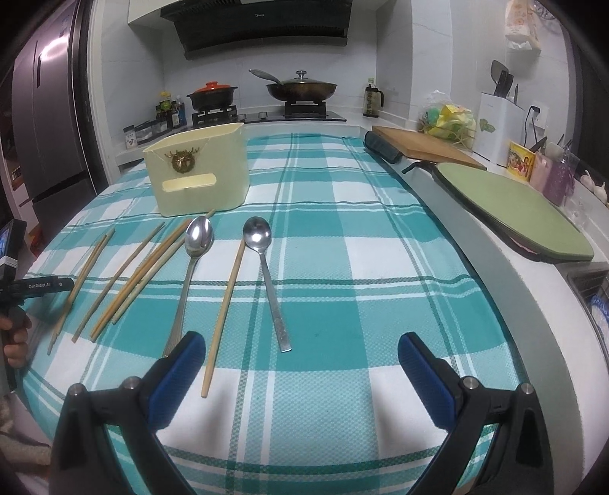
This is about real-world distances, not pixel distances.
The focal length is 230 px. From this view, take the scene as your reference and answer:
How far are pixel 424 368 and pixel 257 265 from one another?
0.211m

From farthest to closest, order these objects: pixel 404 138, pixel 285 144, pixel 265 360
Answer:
pixel 285 144, pixel 404 138, pixel 265 360

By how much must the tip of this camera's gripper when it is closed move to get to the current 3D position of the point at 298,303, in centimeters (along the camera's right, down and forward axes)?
(-0.4, 0.1, 9.0)

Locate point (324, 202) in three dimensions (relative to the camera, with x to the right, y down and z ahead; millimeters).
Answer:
(38, -97, 367)

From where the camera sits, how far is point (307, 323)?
0.202 m

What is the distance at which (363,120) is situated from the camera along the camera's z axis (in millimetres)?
865

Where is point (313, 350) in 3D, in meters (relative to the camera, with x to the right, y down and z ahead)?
(0.011, 0.071, 0.180)

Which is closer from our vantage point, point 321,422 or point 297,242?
point 321,422

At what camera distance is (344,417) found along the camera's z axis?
13.6cm

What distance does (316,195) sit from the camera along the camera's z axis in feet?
1.273

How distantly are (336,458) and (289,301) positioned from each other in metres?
0.146

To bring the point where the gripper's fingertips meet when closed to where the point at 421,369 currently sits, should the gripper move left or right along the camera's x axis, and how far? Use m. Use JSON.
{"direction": "right", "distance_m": 0.052}

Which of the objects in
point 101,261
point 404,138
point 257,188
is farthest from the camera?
point 404,138

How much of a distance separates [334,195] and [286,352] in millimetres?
288

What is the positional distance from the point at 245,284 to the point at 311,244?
3.77 inches

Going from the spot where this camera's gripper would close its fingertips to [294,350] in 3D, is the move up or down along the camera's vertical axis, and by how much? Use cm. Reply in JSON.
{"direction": "down", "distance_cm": 3.4}

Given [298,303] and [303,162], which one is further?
[303,162]

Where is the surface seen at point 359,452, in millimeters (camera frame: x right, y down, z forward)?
(39, 126, 114)

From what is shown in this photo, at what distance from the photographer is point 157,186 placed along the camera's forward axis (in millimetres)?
316

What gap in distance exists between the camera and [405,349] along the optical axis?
10.5 centimetres

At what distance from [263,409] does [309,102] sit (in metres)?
1.098

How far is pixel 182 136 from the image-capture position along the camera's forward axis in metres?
0.365

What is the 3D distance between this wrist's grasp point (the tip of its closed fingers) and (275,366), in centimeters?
6.4

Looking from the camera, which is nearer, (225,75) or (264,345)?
(264,345)

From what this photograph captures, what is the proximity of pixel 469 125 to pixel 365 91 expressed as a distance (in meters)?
0.677

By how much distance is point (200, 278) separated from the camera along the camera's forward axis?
246 mm

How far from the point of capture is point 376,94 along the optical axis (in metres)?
0.933
